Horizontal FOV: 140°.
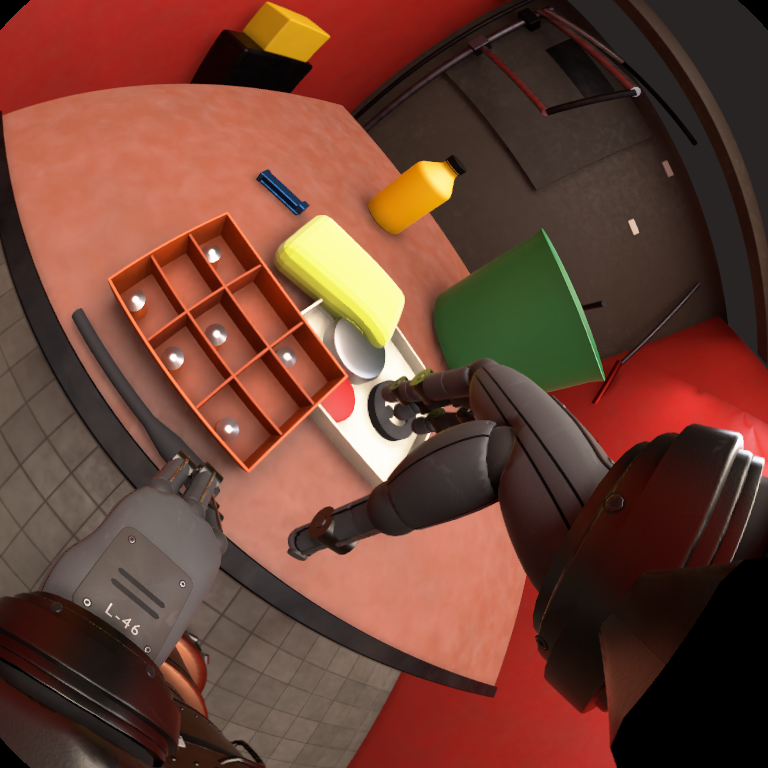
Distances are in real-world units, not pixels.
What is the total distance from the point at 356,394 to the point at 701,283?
2.899 meters

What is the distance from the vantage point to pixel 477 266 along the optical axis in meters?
2.384

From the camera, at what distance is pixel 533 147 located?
158.5 cm

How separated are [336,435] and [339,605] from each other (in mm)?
210

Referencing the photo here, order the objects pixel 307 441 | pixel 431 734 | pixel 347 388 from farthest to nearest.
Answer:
pixel 431 734
pixel 347 388
pixel 307 441

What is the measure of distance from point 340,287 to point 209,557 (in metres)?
0.353

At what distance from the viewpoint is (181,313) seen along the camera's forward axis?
0.234 metres

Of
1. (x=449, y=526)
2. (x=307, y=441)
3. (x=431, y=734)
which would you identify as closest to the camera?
(x=307, y=441)

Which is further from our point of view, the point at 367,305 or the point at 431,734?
the point at 431,734

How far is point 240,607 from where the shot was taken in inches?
33.76

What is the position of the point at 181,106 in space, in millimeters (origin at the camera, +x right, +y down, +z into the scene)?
(-354, -485, 313)

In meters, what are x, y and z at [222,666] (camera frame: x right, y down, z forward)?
(-0.581, 1.016, 0.697)

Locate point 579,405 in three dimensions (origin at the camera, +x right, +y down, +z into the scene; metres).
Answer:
(1.514, 0.167, 2.113)

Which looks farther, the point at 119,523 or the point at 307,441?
the point at 307,441

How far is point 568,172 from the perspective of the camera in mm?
1581

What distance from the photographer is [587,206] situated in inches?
67.17

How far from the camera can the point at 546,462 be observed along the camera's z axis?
0.062 metres

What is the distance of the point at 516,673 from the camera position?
0.892m

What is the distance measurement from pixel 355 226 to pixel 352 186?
5.58 inches

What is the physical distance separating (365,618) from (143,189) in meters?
0.613

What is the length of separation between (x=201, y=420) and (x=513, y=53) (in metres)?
2.708

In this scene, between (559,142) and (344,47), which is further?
(559,142)

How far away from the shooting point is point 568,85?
1.168m
